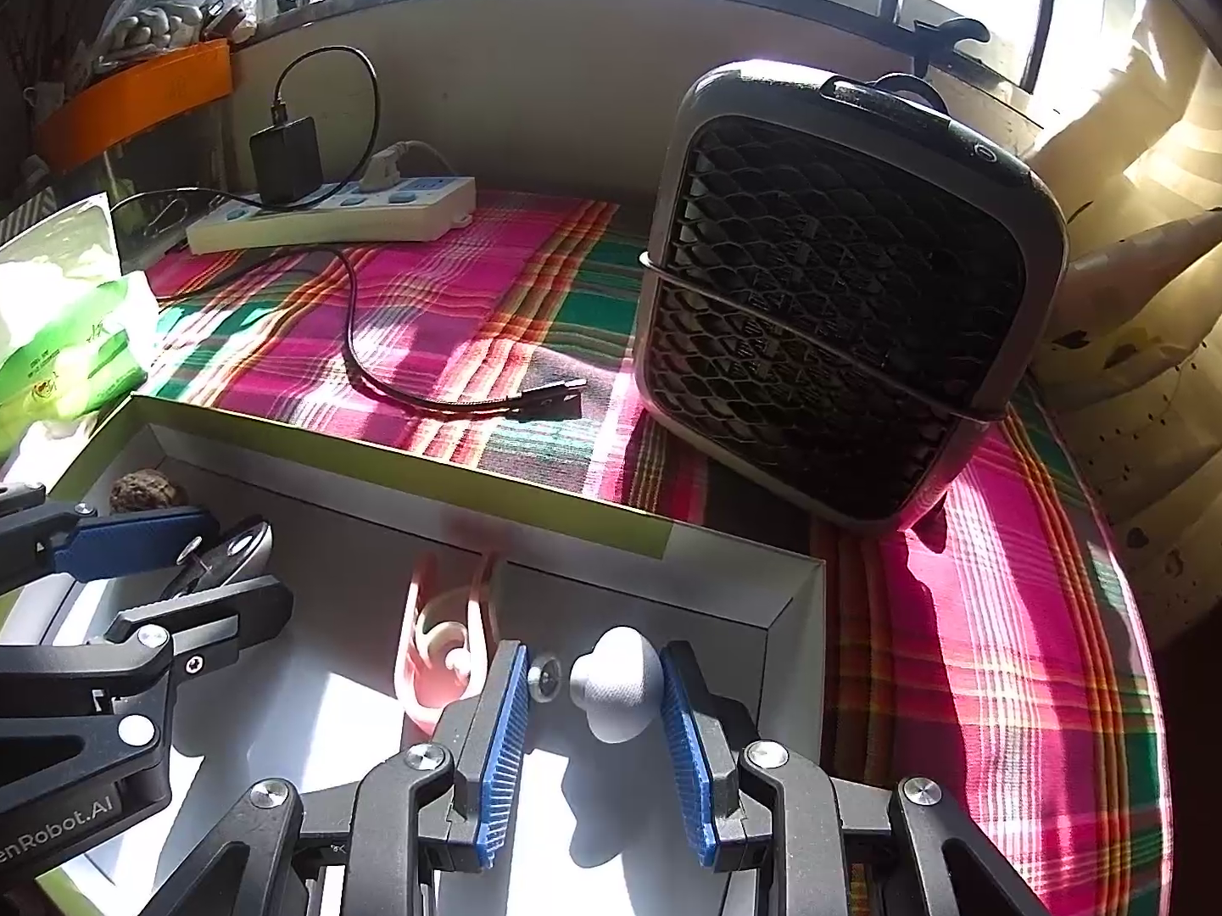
- Would you mind estimating how wide the white knob at pixel (614, 682) is (mm)?
- 19 millimetres
- How far off is the box at pixel (599, 915) from the white knob at pixel (614, 682) (mm)?
- 56 millimetres
